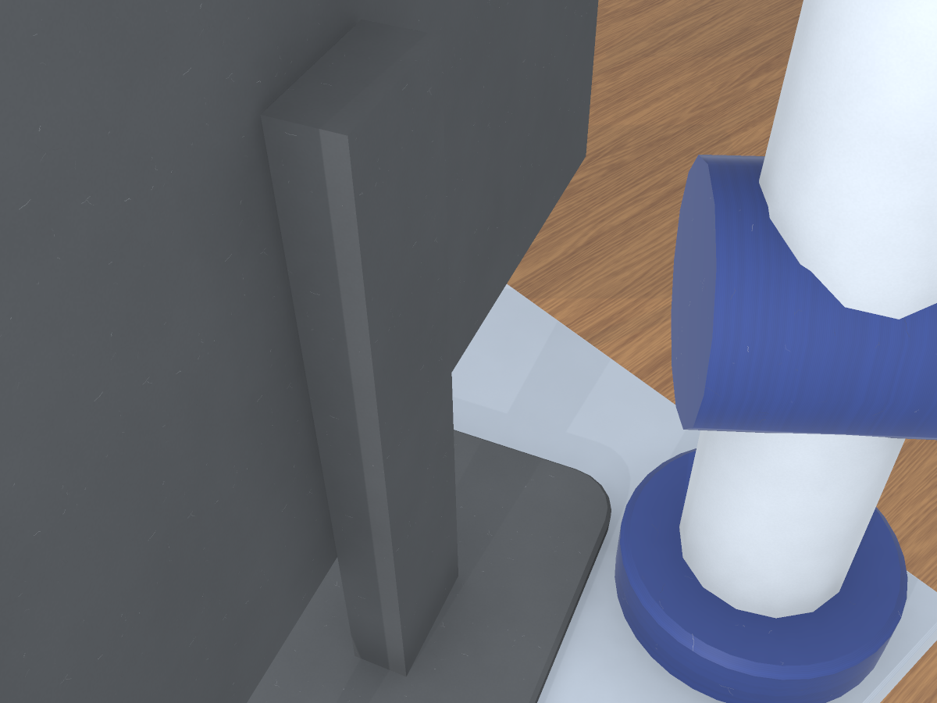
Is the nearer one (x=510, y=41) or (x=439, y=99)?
(x=439, y=99)

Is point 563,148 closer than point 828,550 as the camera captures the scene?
No

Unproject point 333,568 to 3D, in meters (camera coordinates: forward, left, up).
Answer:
(0.485, 0.063, -0.101)

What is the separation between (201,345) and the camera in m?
0.270

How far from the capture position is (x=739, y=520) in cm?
40.5

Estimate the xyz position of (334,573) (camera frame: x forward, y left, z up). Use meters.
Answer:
(0.482, 0.062, -0.103)

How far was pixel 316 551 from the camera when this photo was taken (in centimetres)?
38.3

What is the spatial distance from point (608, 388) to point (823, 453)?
0.728ft

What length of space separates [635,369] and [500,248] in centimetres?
138.6

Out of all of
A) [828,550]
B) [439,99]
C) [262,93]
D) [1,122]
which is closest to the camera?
[1,122]

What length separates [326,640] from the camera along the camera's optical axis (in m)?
0.458

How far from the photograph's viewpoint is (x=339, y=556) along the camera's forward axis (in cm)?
39.9

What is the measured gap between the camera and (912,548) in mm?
1570

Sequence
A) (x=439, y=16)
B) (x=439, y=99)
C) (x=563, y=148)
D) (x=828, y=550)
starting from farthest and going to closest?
(x=563, y=148) → (x=828, y=550) → (x=439, y=16) → (x=439, y=99)

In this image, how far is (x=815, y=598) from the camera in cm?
42.9

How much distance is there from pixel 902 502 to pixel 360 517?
1460mm

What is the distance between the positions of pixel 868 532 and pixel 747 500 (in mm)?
105

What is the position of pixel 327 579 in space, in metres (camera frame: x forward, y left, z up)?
(0.480, 0.065, -0.105)

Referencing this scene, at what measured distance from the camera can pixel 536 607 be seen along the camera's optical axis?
18.45 inches

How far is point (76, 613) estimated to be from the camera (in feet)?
0.823

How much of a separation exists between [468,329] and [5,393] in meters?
0.289

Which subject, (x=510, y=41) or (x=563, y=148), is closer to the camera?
(x=510, y=41)

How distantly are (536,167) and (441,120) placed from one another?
0.207m
